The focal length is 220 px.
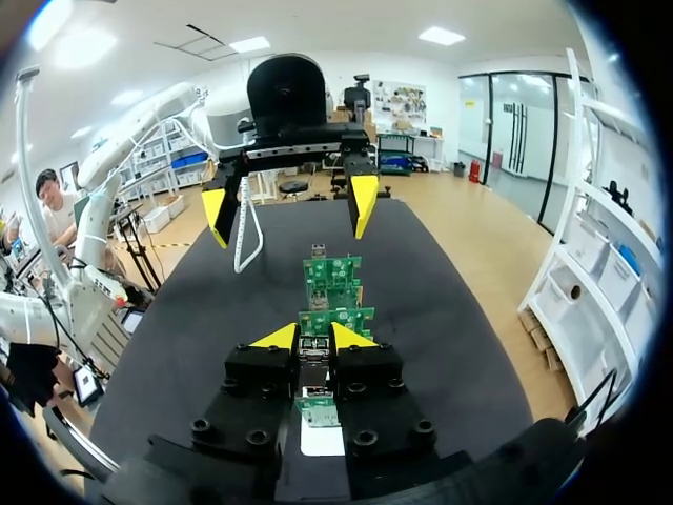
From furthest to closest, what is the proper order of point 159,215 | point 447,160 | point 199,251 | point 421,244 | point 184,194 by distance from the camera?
point 447,160, point 184,194, point 159,215, point 199,251, point 421,244

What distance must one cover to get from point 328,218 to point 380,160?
11.544ft

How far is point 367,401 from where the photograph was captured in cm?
6.0

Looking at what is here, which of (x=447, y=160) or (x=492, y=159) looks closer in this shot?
(x=492, y=159)

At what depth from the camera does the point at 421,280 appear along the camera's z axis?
0.408 metres

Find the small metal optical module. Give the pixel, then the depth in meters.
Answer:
(314,351), 0.102 meters

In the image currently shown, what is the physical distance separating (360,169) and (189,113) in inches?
24.27

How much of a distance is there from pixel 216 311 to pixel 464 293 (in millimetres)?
474

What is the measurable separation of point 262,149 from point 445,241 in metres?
2.044

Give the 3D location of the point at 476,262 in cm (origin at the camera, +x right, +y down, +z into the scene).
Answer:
(129.3, 13.7, 155.2)

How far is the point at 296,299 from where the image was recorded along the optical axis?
395 mm

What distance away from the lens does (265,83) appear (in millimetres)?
145

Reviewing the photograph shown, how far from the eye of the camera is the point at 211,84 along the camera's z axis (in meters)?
3.079

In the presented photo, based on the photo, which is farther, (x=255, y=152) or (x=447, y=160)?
(x=447, y=160)

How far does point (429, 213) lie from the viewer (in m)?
2.356

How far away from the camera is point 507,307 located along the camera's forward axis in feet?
3.629

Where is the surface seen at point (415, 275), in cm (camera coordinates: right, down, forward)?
(18.7, 5.9, 42.1)

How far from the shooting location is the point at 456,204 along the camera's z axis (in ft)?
8.347
